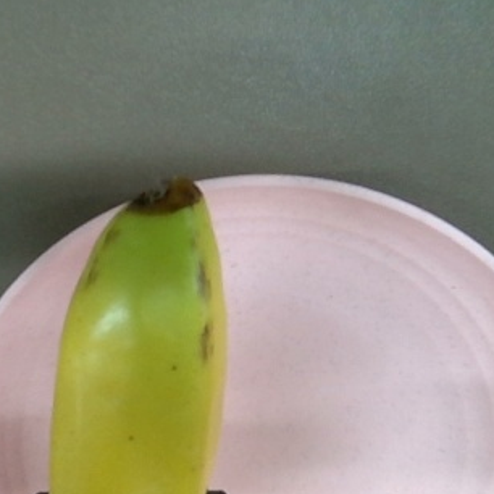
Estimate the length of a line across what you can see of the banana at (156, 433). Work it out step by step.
Real size ≈ 3.5 cm
Opposite edges: (52, 422), (216, 440)
Apparent size = sqrt((216 - 52)^2 + (440 - 422)^2) = 165 px
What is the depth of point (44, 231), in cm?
20.4
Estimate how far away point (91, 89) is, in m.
0.191
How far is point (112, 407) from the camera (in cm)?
12.3
